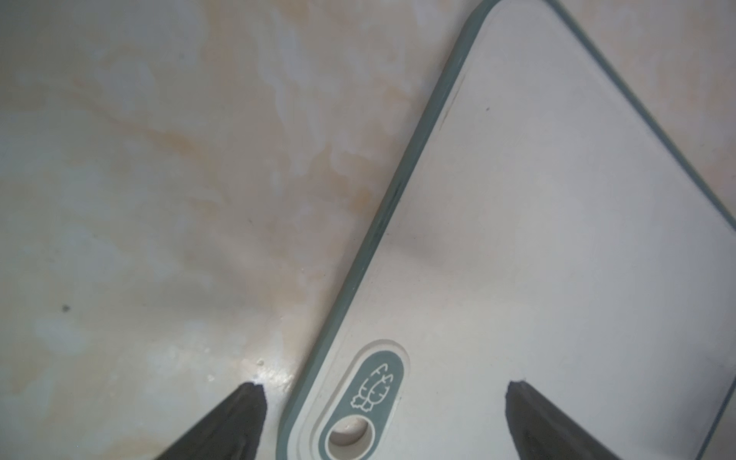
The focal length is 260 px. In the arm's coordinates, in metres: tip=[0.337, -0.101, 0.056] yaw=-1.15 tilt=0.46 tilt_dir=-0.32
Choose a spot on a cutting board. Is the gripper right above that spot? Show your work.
Cutting board: at (545, 262)
Going straight down, the gripper lands at: (345, 326)
Gap right in the image ≈ 0.132 m
Gap up in the image ≈ 0.022 m
Image right, in the arm's axes = (cos(yaw), sin(yaw)) = (cos(-1.15), sin(-1.15)) = (0.408, -0.913)
Image up, in the arm's axes = (-sin(yaw), cos(yaw)) = (0.913, 0.408)
Move = gap right × image right + gap up × image up = 0.132 × (0.408, -0.913) + 0.022 × (0.913, 0.408) = (0.074, -0.112) m
New position = tip + move = (0.337, -0.101) + (0.074, -0.112) = (0.411, -0.213) m
Length of the move = √(0.074² + (-0.112)²) = 0.134 m
Lined up (within 0.02 m)? 0.134 ≥ 0.02, so no
